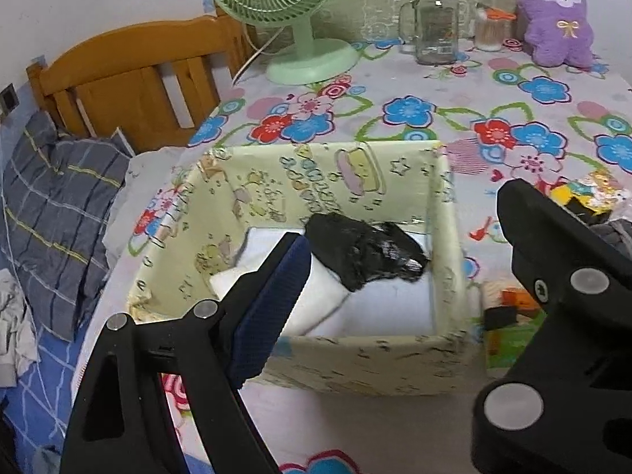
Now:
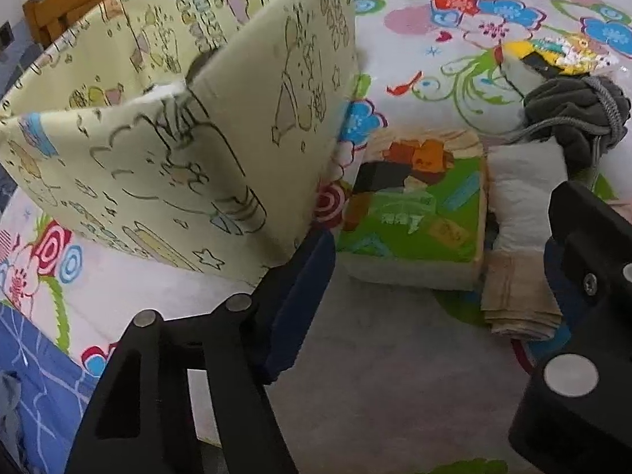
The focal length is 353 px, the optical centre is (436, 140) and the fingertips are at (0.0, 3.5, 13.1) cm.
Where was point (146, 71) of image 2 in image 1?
[244, 217]
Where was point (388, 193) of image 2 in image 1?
[510, 328]
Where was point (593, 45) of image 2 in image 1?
[612, 181]
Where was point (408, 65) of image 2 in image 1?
[477, 208]
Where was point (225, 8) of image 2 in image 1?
[340, 183]
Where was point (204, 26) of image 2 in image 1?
[316, 193]
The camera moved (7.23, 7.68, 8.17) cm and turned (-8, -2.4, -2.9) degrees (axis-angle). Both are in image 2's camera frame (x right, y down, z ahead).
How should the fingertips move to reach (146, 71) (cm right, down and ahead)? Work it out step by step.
Same point in image 1: (244, 217)
Lens distortion: too large to triangulate
Estimated depth ~ 20.9 cm
Right of the camera ~ -23.5 cm
Down from the camera ~ -5.6 cm
From the fingertips = (right, down, depth) - fingertips = (-23.5, -5.6, 20.9) - (0.0, 3.5, 13.1) = (-23.5, -9.1, 7.8) cm
If I closed now, would that point be between the fingertips? no
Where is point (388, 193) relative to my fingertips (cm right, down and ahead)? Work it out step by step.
Same point in image 1: (510, 328)
Lens distortion: too large to triangulate
Estimated depth ~ 14.2 cm
Right of the camera = (x - centre x) * depth / focal length = (388 - 436) * 14.2 / 353 = -1.9 cm
Down from the camera = (y - centre y) * depth / focal length = (193 - 140) * 14.2 / 353 = 2.1 cm
From the fingertips = (right, down, depth) - fingertips = (-1.9, 2.1, 14.2) - (0.0, 3.5, 13.1) = (-1.9, -1.4, 1.1) cm
If I closed now, would that point be between the fingertips? maybe
